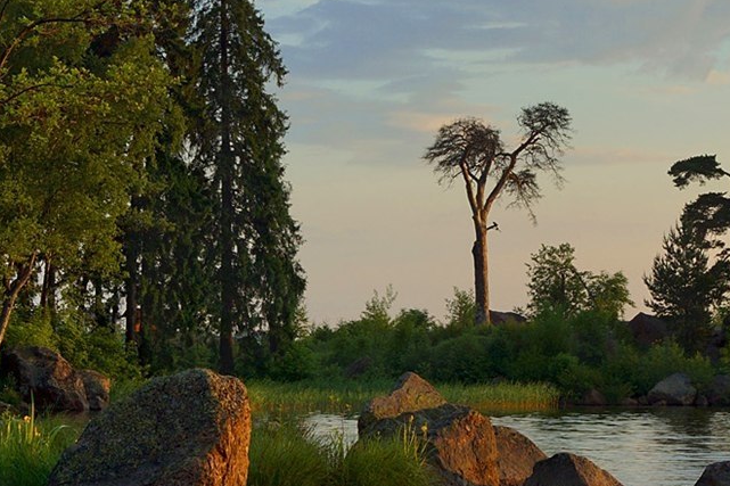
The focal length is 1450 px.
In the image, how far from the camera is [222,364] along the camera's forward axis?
61.2 meters

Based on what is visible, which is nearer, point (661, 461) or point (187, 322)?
point (661, 461)

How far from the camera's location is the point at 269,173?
2487 inches

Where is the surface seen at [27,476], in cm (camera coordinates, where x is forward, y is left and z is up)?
(1878, 428, -296)

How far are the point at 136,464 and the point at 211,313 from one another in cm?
4445

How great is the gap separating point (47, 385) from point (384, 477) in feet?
98.9

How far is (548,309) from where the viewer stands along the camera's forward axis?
237 ft

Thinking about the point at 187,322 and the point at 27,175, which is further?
the point at 187,322

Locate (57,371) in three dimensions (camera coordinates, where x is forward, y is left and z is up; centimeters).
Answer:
(4891, 1023, -426)

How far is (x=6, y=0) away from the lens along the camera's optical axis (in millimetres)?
34960

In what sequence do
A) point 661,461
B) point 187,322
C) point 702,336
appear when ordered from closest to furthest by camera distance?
point 661,461 → point 187,322 → point 702,336

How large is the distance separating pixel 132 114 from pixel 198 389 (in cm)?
3574

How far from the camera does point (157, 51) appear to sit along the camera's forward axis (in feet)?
198

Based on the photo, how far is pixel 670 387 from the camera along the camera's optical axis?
2545 inches

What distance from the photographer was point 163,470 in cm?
1707

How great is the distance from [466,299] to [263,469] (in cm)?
5983

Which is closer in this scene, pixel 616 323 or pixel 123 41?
pixel 123 41

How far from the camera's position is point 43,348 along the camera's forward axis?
5024cm

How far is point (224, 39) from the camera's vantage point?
207 ft

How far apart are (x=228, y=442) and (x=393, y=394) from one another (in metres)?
11.3

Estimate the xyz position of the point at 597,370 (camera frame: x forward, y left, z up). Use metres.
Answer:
(66.20, -10.61, -5.81)

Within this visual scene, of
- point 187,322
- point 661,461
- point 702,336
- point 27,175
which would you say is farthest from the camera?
point 702,336

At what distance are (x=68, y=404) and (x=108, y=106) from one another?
53.0ft
